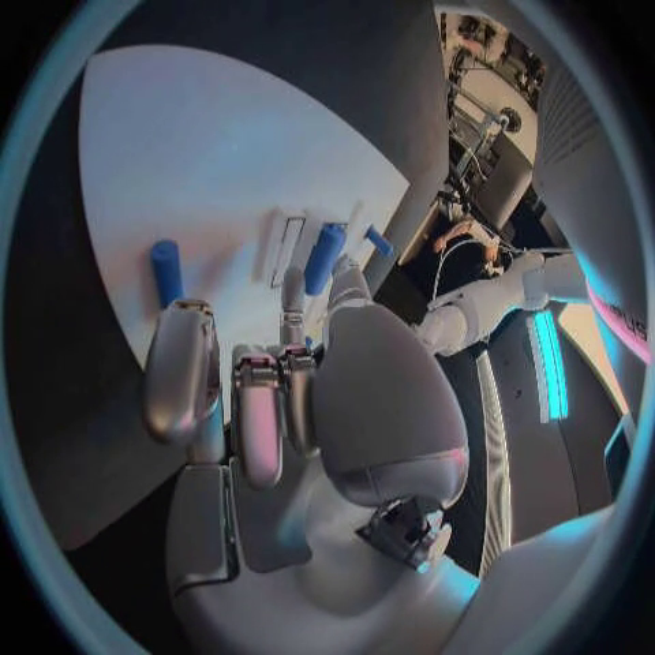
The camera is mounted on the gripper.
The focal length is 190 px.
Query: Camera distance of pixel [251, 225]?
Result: 11.2cm
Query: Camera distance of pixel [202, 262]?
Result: 9.8cm
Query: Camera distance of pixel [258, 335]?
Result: 20.8cm
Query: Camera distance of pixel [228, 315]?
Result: 14.7cm
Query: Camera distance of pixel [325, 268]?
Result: 16.7cm
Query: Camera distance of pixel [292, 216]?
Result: 12.0cm
